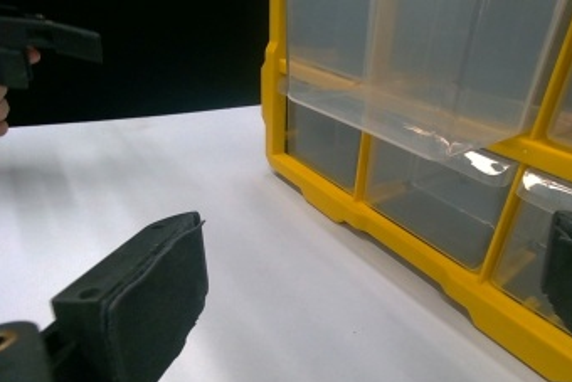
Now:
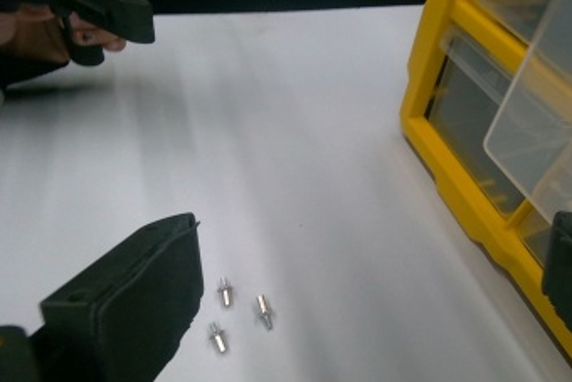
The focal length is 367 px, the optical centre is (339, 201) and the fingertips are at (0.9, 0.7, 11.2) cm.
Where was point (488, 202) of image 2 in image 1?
[339, 189]
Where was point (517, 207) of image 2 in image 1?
[358, 183]
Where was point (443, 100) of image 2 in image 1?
[296, 139]
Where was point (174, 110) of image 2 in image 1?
[58, 184]
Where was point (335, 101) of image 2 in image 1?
[214, 161]
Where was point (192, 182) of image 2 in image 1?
[79, 231]
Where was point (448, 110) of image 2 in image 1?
[302, 145]
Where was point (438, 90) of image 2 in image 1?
[289, 130]
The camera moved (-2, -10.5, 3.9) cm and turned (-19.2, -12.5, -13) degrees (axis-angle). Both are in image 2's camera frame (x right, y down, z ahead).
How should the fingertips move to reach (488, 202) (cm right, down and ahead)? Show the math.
In image 1: (339, 189)
Lens distortion: small
Corrected for the turn = (339, 189) rotated by (19.2, 12.5, 13) degrees = (441, 68)
Parallax in y = 68 - 202 = -134 px
Pixels from centre = 68 - 201 = -133 px
Depth = (focal length * move down - pixels from centre * move ahead) / parallax = (367 * (-10.5) - (-133) * 3.9) / (-134) = (-3853.5 - (-518.7)) / (-134) = -3334.8 / (-134) = 24.9 cm
Right of the camera = (x - centre x) * depth / focal length = (488 - 339) * 24.9 / 367 = 10.1 cm
Down from the camera = (y - centre y) * depth / focal length = (202 - 201) * 24.9 / 367 = 0.1 cm
Offset = (right, down, depth) - fingertips = (10.1, 0.1, 24.9) - (0.9, 0.7, 11.2) = (9.2, -0.6, 13.7) cm
Between the fingers? no
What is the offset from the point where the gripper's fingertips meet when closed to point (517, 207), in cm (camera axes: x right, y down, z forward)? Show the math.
In image 1: (358, 183)
Lens distortion: small
Corrected for the turn = (358, 183) rotated by (19.2, 12.5, 13) degrees = (464, 65)
Parallax in y = 65 - 207 = -142 px
Pixels from centre = 65 - 201 = -136 px
Depth = (focal length * move down - pixels from centre * move ahead) / parallax = (367 * (-10.5) - (-136) * 3.9) / (-142) = (-3853.5 - (-530.4)) / (-142) = -3323.1 / (-142) = 23.4 cm
Right of the camera = (x - centre x) * depth / focal length = (517 - 339) * 23.4 / 367 = 11.3 cm
Down from the camera = (y - centre y) * depth / focal length = (207 - 201) * 23.4 / 367 = 0.4 cm
Offset = (right, down, depth) - fingertips = (11.3, 0.4, 23.4) - (0.9, 0.7, 11.2) = (10.4, -0.3, 12.2) cm
Between the fingers? no
